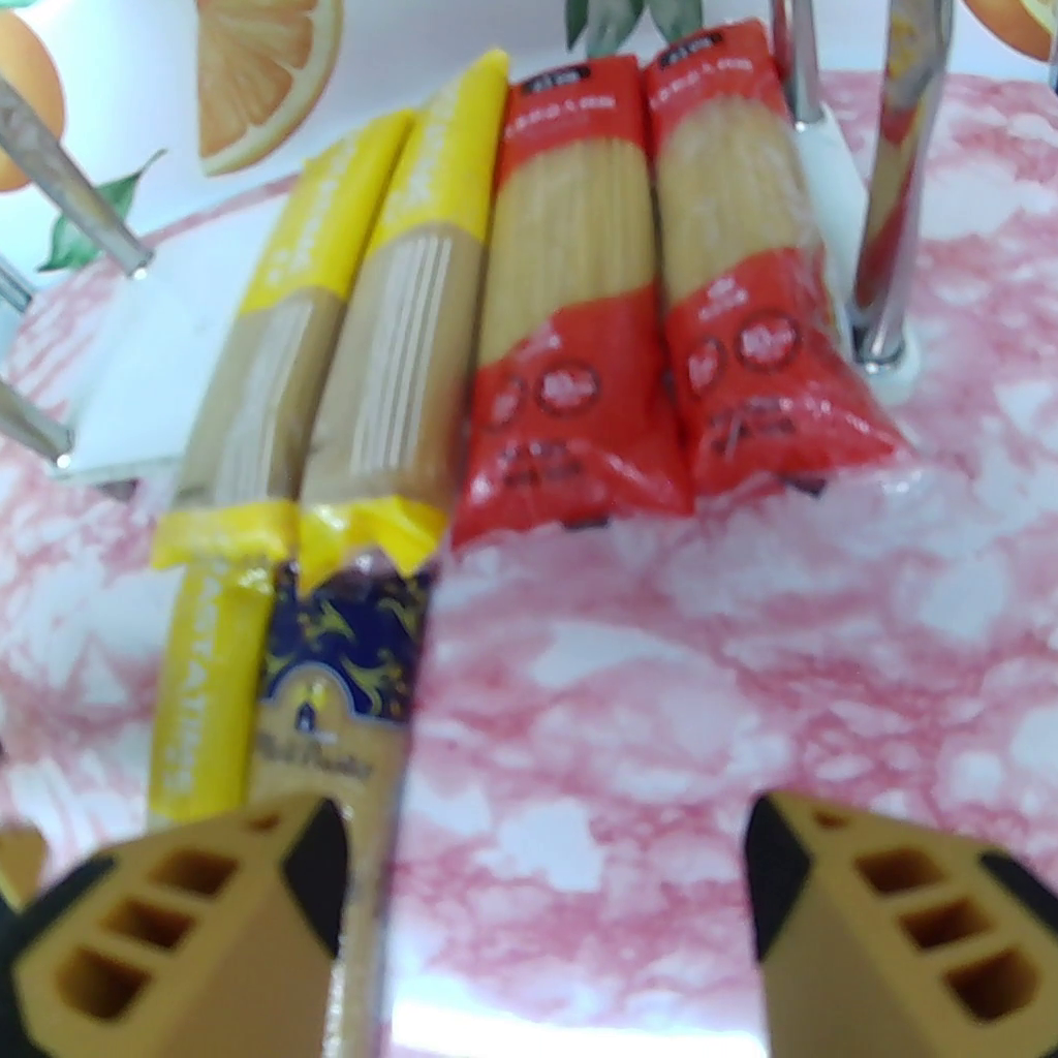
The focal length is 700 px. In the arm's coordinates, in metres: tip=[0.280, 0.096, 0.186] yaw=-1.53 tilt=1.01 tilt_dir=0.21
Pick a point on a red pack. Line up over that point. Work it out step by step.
Red pack: at (574, 428)
Spot straight below the gripper: (676, 840)
Gap right in the picture ≈ -0.012 m
Gap up in the picture ≈ 0.122 m
Picture right, in the arm's axes = (cos(yaw), sin(yaw)) = (cos(-1.53), sin(-1.53)) = (0.041, -0.999)
Picture up, in the arm's axes = (-sin(yaw), cos(yaw)) = (0.999, 0.041)
Move = gap right · picture right + gap up · picture up = -0.012 · (0.041, -0.999) + 0.122 · (0.999, 0.041) = (0.121, 0.017) m
Target = tip + move = (0.280, 0.096) + (0.121, 0.017) = (0.401, 0.113) m
Length of the move = √(0.121² + 0.017²) = 0.122 m
Already lined up (within 0.02 m)? 0.122 ≥ 0.02, so no
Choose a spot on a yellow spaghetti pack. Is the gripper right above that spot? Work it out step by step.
Yellow spaghetti pack: at (386, 446)
Spot straight below the gripper: (676, 840)
Gap right in the picture ≈ -0.079 m
Gap up in the picture ≈ 0.128 m
Picture right, in the arm's axes = (cos(yaw), sin(yaw)) = (cos(-1.53), sin(-1.53)) = (0.041, -0.999)
Picture up, in the arm's axes = (-sin(yaw), cos(yaw)) = (0.999, 0.041)
Move = gap right · picture right + gap up · picture up = -0.079 · (0.041, -0.999) + 0.128 · (0.999, 0.041) = (0.125, 0.084) m
Target = tip + move = (0.280, 0.096) + (0.125, 0.084) = (0.405, 0.180) m
Length of the move = √(0.125² + 0.084²) = 0.151 m
Lined up (within 0.02 m)? 0.151 ≥ 0.02, so no
